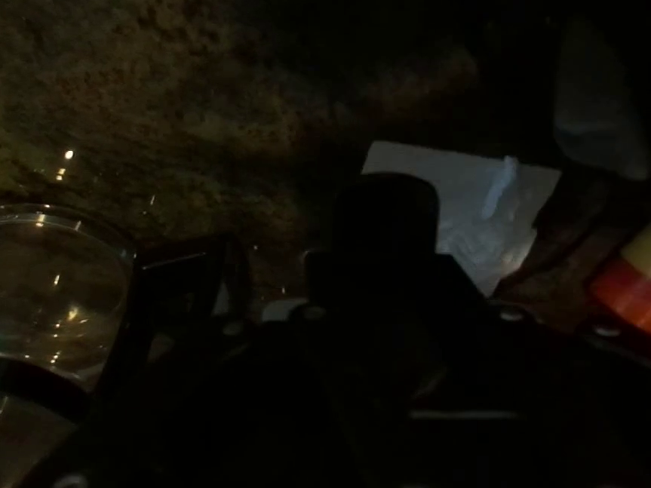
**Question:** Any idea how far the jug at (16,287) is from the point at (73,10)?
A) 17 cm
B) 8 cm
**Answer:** A

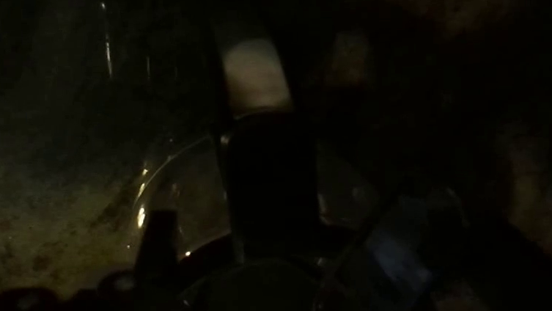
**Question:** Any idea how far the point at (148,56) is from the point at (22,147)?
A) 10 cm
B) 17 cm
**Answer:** A

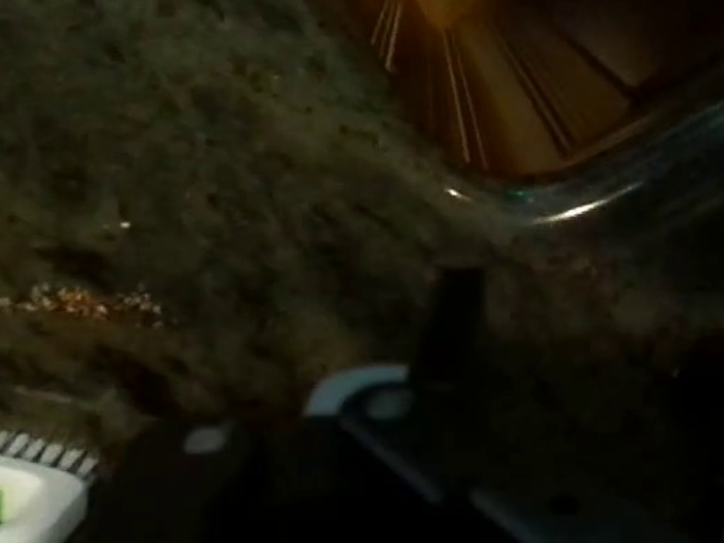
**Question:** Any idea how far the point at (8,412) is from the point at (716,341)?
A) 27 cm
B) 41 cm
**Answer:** A

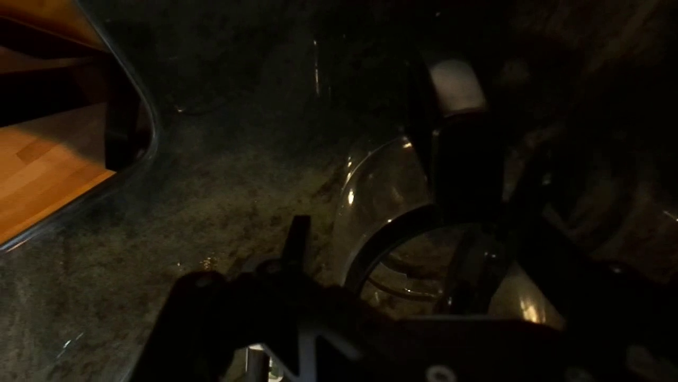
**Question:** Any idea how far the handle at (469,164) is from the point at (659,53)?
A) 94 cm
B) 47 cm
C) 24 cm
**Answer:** C

